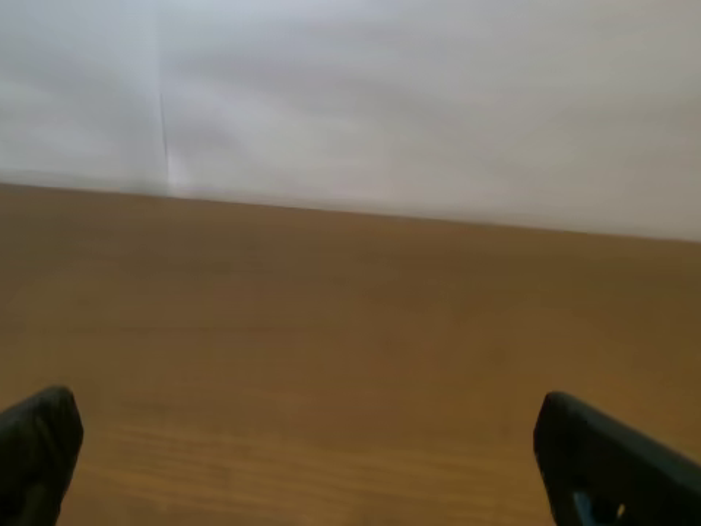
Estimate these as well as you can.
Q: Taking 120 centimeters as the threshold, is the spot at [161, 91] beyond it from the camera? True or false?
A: false
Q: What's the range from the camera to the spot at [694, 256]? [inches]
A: 24 inches
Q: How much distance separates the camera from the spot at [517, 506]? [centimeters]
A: 29 centimeters
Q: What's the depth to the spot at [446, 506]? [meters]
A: 0.28 meters
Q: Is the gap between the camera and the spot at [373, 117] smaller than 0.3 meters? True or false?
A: false
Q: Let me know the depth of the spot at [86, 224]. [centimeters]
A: 54 centimeters
